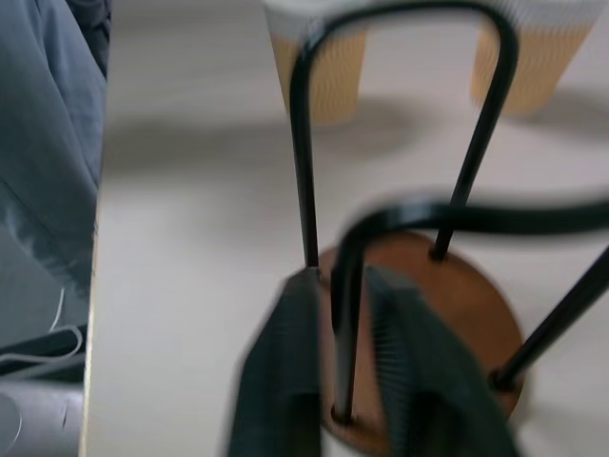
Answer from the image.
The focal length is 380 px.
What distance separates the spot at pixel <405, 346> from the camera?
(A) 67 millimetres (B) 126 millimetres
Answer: (A) 67 millimetres
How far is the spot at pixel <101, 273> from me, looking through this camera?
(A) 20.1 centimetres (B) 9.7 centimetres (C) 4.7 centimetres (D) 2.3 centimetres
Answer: (A) 20.1 centimetres
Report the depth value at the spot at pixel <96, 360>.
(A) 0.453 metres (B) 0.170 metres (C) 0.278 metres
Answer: (B) 0.170 metres
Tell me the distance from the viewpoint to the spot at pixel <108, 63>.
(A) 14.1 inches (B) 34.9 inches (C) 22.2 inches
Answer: (A) 14.1 inches
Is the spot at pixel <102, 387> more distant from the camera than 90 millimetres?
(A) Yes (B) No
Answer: (A) Yes
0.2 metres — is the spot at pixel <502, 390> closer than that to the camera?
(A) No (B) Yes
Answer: (B) Yes
